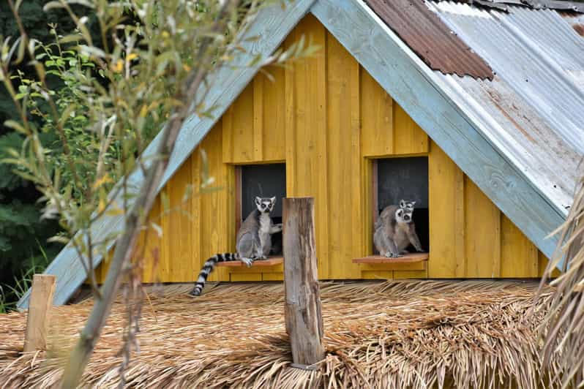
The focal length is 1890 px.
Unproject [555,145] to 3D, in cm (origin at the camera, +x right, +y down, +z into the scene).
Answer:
(187, -35, 1345)

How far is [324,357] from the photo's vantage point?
966 cm

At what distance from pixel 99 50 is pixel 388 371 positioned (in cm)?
537

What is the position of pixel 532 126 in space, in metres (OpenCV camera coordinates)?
(1.73, -0.49, 13.64)

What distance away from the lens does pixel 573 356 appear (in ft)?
26.3

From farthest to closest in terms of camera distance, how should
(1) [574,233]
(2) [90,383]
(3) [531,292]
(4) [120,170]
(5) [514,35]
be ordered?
1. (5) [514,35]
2. (3) [531,292]
3. (2) [90,383]
4. (1) [574,233]
5. (4) [120,170]

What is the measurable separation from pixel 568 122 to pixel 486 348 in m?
4.72

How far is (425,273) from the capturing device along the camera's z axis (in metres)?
13.7

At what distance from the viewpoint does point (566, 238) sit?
424 inches

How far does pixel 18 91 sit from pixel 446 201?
10390 mm

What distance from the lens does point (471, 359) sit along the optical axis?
33.2 ft

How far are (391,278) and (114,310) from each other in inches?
82.7

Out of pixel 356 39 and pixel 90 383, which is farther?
pixel 356 39

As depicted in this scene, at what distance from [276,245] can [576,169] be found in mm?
4650

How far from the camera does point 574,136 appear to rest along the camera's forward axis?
14172mm

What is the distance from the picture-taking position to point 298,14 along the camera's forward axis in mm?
14219

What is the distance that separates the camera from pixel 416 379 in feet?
31.9

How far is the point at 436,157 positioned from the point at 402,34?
0.91 metres

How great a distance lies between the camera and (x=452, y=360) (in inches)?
396

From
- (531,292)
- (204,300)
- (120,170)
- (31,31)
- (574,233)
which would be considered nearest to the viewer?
(120,170)

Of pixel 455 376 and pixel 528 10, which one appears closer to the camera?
pixel 455 376

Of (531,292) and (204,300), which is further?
(204,300)

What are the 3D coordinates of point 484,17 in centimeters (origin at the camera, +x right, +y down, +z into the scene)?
(177, -163, 1742)
